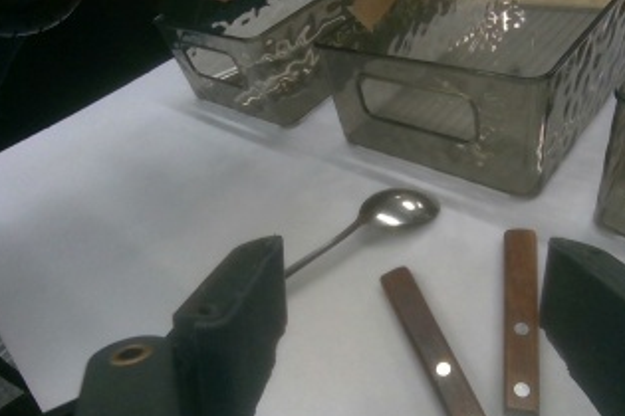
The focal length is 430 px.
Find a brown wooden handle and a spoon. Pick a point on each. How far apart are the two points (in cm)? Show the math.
Brown wooden handle: pixel (441, 365), depth ~ 18.1 cm
Spoon: pixel (397, 208), depth ~ 25.3 cm
Gap across the image ~ 7.2 cm
Depth gap = 25.3 - 18.1 = 7.2 cm
Total distance = sqrt(gap across the image**2 + depth gap**2) = sqrt(7.2**2 + 7.2**2) = 10.2 cm
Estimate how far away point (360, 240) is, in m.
0.254
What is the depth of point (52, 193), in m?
0.362
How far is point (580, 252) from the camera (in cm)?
8.9
